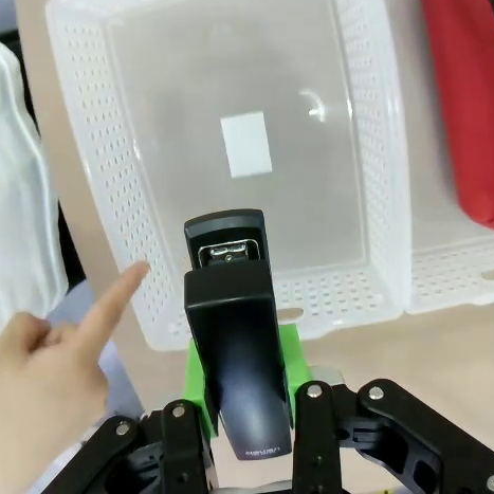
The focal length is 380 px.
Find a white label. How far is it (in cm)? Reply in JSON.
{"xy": [247, 140], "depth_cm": 30.3}
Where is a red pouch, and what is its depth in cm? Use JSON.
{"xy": [481, 31], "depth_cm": 18.6}
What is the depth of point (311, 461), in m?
0.08
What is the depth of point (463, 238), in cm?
33.1
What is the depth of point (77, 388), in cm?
21.6
